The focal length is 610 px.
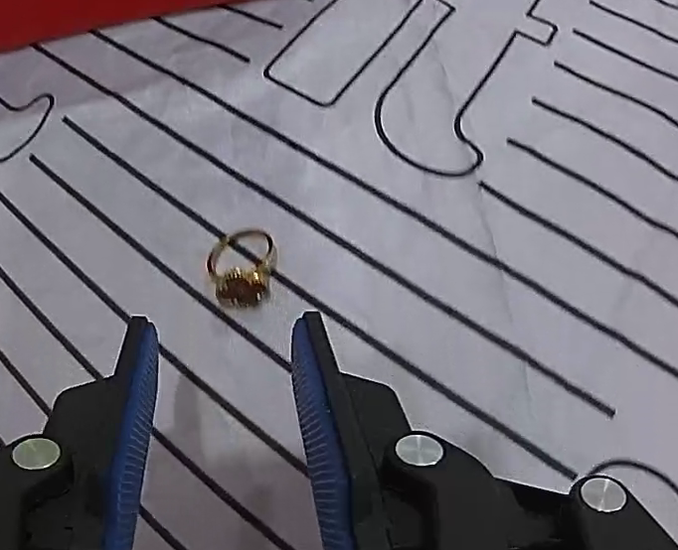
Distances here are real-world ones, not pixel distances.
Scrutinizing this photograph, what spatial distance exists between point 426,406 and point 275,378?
0.132 ft

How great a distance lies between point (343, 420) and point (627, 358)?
0.098 metres

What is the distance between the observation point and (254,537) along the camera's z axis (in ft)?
0.478

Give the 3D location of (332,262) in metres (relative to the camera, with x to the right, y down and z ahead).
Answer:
(-0.002, -0.003, 0.174)

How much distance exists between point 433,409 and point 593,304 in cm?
5.2

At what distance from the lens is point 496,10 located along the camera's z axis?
205mm

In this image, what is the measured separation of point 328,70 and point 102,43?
9.5 cm

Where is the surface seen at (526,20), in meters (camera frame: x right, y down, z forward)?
(0.071, -0.088, 0.201)

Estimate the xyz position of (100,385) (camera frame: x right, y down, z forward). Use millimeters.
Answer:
(-39, 19, 96)

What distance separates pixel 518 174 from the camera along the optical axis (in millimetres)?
178

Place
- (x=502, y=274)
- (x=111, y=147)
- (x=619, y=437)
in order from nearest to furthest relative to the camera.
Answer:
(x=619, y=437), (x=502, y=274), (x=111, y=147)

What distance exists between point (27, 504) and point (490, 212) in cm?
14.3

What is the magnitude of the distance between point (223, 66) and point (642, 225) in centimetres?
15.0

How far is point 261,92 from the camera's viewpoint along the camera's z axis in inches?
7.86

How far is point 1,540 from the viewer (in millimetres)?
60

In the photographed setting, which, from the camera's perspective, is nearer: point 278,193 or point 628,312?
point 628,312

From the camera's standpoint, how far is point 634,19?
0.645 feet

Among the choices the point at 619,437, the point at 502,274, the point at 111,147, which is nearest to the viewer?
the point at 619,437

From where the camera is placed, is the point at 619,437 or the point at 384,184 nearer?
the point at 619,437

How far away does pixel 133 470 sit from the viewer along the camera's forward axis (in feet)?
0.281

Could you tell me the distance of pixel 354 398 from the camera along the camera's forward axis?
98 millimetres

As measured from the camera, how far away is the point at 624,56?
0.625ft

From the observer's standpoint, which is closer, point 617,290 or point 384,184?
point 617,290
